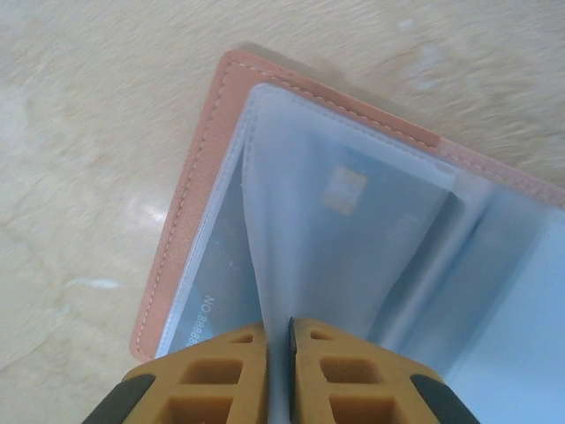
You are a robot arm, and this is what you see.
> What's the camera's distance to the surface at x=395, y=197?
9.2 cm
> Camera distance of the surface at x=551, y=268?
9.1 cm
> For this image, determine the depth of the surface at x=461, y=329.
9.9 cm
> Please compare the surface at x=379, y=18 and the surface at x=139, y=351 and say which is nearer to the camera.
the surface at x=379, y=18
